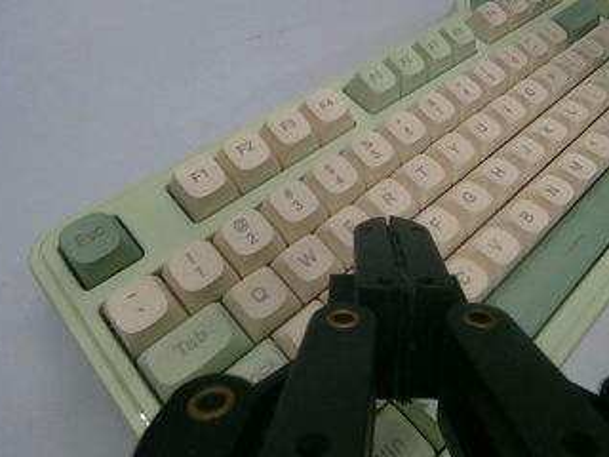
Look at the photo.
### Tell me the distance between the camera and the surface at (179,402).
60 mm

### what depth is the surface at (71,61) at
243 mm

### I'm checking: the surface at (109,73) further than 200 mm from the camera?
yes

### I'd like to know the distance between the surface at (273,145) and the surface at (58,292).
84 mm

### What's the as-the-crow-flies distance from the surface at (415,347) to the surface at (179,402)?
41 mm

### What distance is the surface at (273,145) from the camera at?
157 mm

